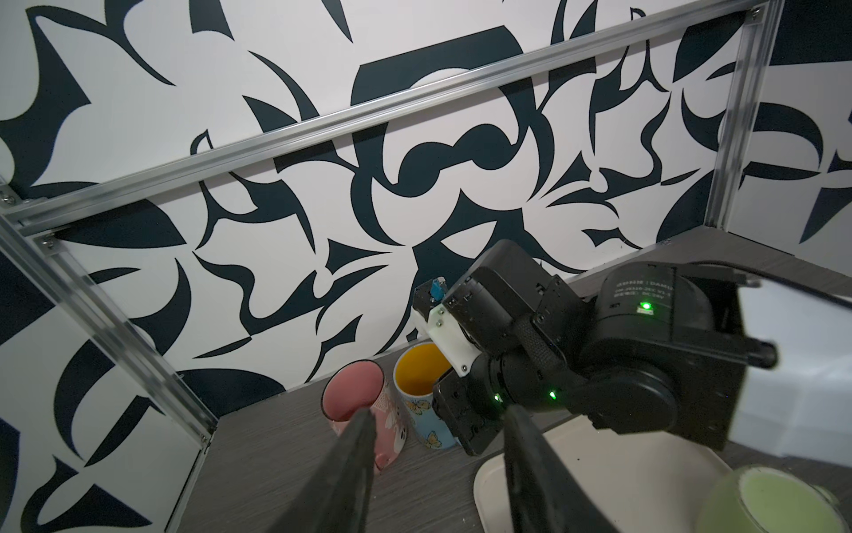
Operator: For alignment with the cream plastic tray at (649, 476), how should the TCP move sideways and vertically in the tool frame? (in mm)
Robot: 246 right / 278 down
Operator: Along the line the hand is pointing, how far ahead of the fingertips does the mug at (421, 365) lie? (in mm) Digits only.
Robot: 255
Operator: State whether the mug at (421, 365) appears left or right of the gripper.
Robot: left
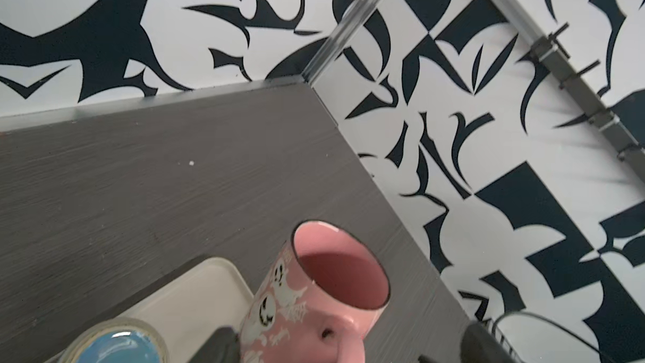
Operator: Along the line the hand is pointing, how far ahead of the fingertips does the cream plastic tray at (204, 301) lie? (in mm) Digits only.
Robot: 275
Operator: State whether the mug at (321, 299) appears left or right of the gripper.
Robot: left
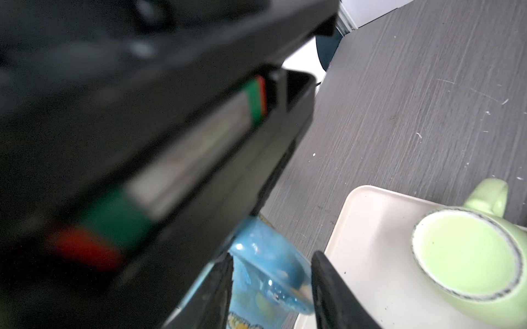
Operator: Along the line the hand is pointing, how far ahead of the fingertips does the cream plastic tray at (368, 252) lie? (in mm) Digits only.
Robot: 119
Operator: State whether the handle at (487, 199) appears left or right of the gripper.
Robot: right
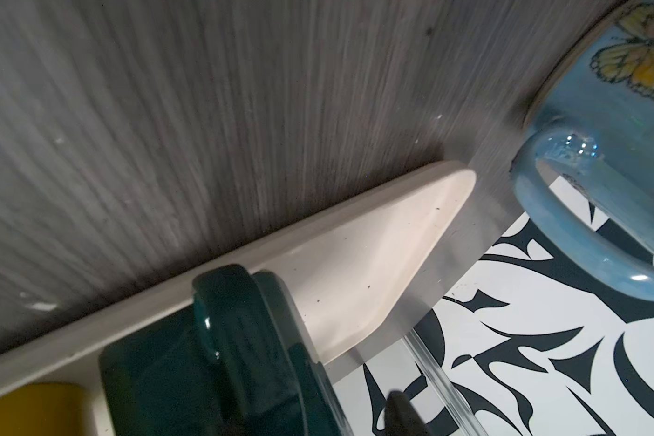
Operator: Along the line the hand is pointing, how far ahead of the fingertips does the glossy mug at (644, 112) lie? (in mm) Digits only.
Robot: 77
Operator: State whether the glossy mug at (644, 112) appears left or right of the gripper.
Robot: right
